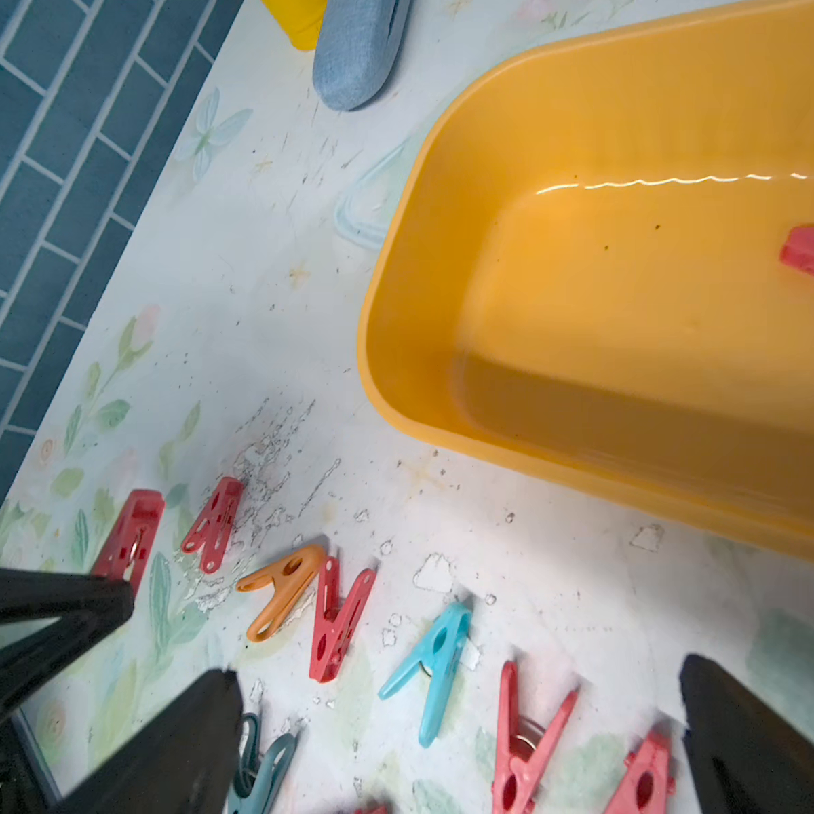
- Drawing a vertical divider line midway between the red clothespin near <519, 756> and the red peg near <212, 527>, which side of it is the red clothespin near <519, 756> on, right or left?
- Right.
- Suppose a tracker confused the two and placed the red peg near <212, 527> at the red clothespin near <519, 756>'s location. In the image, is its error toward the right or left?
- Right.
